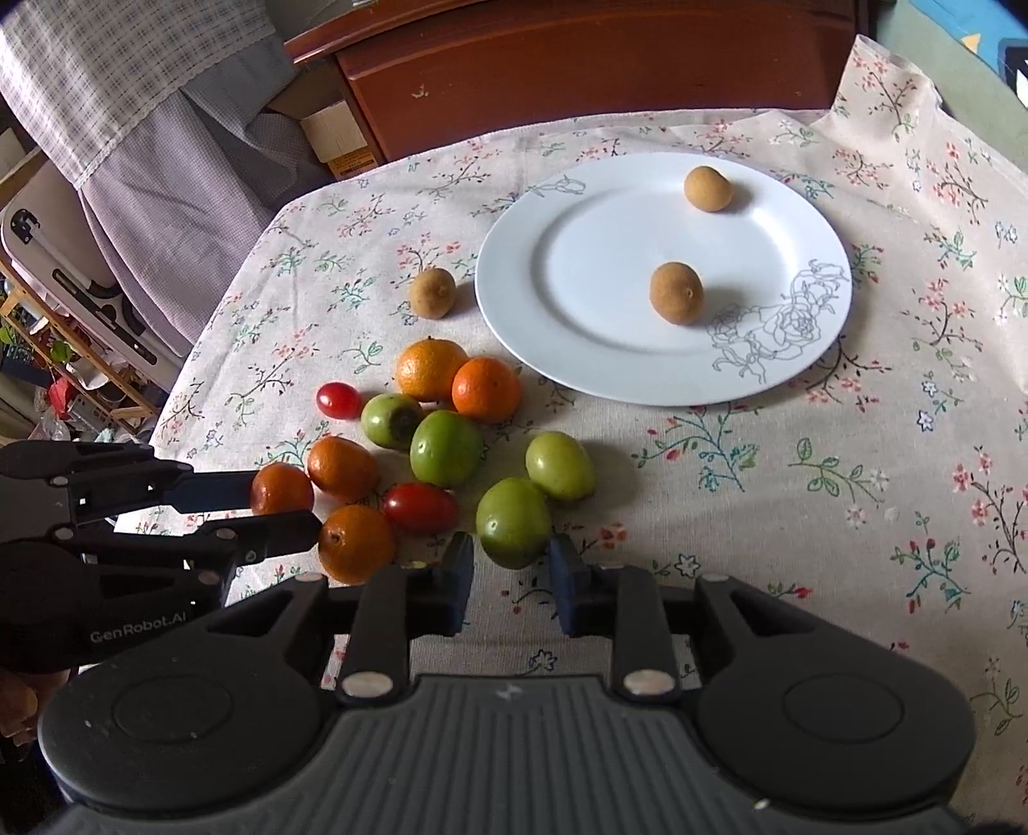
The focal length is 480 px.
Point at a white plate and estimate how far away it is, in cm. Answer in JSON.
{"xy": [569, 259], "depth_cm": 25.6}
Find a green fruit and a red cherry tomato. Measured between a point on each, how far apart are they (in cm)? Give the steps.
Green fruit: pixel (512, 517), depth ≈ 14.5 cm
Red cherry tomato: pixel (419, 509), depth ≈ 19.0 cm
Gap in the image plane ≈ 3.7 cm
Depth gap = 19.0 - 14.5 = 4.5 cm
Straight-line distance = sqrt(gap in the image plane^2 + depth gap^2) = sqrt(3.7^2 + 4.5^2) = 5.8 cm
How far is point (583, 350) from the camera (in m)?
0.213
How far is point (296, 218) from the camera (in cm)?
39.8
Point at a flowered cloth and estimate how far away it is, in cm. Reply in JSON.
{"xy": [865, 491], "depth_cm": 14.9}
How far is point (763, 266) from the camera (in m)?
0.217
